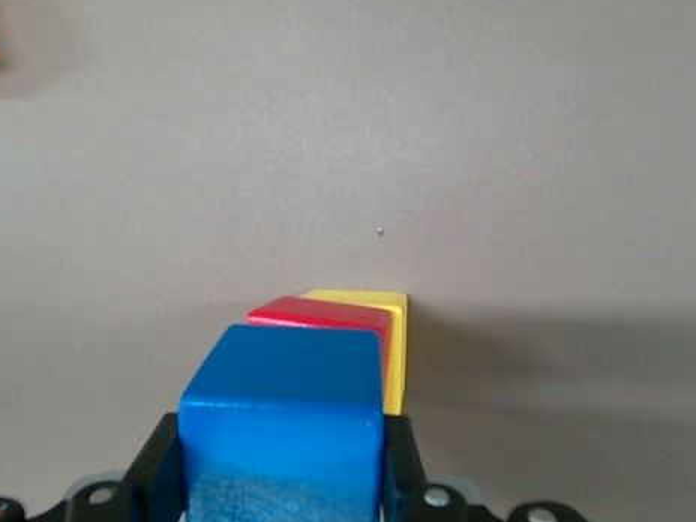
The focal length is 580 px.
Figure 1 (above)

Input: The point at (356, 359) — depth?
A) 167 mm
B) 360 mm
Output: A
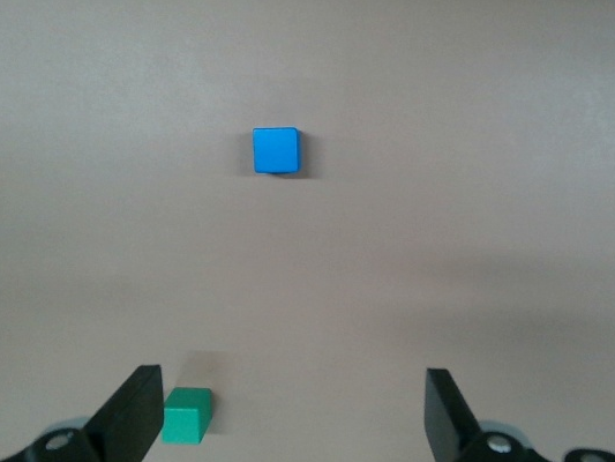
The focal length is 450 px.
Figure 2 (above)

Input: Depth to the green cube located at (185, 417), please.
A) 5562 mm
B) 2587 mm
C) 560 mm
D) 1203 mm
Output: C
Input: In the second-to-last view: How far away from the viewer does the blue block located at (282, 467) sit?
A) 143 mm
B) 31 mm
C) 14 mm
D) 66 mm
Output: A
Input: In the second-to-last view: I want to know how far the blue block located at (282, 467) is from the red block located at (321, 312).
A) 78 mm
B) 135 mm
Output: A
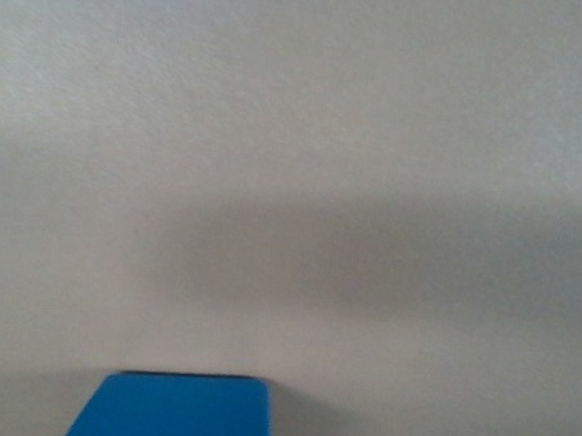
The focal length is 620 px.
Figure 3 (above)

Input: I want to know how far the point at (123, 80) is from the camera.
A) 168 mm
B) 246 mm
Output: A
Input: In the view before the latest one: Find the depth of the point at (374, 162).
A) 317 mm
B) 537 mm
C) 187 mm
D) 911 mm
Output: B
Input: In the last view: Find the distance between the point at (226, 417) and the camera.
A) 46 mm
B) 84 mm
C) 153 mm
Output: C
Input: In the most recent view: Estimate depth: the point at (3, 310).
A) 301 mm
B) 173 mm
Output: B
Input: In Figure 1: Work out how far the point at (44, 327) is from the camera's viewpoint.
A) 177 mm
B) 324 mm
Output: B
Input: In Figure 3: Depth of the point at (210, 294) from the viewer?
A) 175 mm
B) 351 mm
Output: A
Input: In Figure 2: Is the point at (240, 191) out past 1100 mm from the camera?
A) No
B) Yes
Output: A
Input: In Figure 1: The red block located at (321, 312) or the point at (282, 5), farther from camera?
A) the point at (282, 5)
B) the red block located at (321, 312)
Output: A
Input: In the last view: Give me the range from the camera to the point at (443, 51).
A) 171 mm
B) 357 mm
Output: A
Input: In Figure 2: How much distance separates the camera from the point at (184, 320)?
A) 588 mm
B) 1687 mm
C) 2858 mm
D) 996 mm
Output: A
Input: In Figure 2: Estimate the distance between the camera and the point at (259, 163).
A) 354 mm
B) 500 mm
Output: B
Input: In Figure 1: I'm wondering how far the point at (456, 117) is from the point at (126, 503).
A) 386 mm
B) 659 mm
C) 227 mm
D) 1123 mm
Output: C
